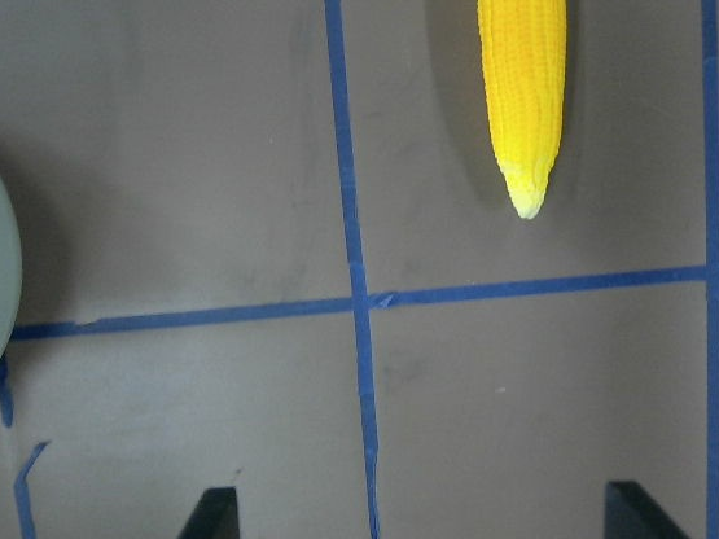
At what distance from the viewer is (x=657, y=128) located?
38.3 cm

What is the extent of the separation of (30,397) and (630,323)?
406mm

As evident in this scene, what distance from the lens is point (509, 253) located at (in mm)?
393

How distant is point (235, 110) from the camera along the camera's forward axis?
0.383 m

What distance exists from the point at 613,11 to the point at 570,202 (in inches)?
4.76

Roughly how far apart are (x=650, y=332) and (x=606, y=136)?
134 millimetres

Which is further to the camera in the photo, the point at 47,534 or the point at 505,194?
the point at 47,534

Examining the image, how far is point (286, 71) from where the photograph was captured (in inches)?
14.95

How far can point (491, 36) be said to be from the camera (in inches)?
13.54

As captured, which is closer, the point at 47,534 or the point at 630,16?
the point at 630,16

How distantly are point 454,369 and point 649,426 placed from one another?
142 mm

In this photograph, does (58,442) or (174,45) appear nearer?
(174,45)

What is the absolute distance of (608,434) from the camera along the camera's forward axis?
0.408m

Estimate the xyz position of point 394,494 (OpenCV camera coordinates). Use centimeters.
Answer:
(2.4, 15.6, 41.4)

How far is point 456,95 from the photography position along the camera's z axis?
1.251ft

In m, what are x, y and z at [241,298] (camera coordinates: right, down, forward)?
(-0.078, 0.019, 0.398)

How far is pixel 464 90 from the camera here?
1.250 feet

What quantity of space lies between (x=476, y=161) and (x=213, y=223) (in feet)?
0.571

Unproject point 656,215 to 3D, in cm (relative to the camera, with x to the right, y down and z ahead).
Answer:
(19.4, -3.5, 39.0)

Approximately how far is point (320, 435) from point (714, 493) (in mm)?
279

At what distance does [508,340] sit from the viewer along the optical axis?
1.313 ft
